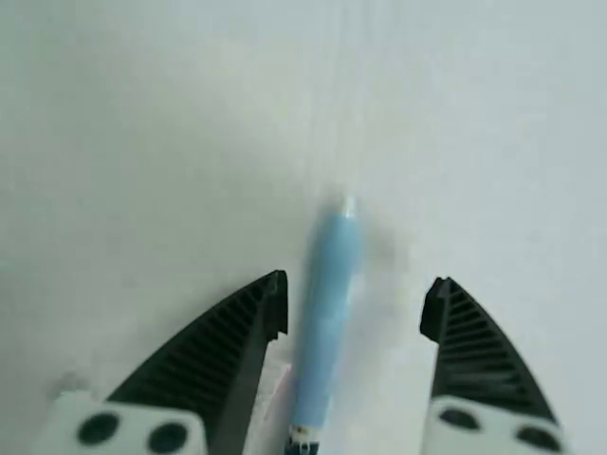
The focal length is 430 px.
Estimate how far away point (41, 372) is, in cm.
14.8
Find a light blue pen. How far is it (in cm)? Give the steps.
Pixel: (327, 303)
Edge pixels: (304, 324), (343, 330)
Size in the image = sqrt((343 - 304)^2 + (330 - 324)^2) = 39 px
Physical size ≈ 1.4 cm
Distance from the camera = focal length * physical size / size in the image = 430 * 1.4 / 39 = 15.4 cm
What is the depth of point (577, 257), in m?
0.16
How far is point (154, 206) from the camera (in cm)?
14.5
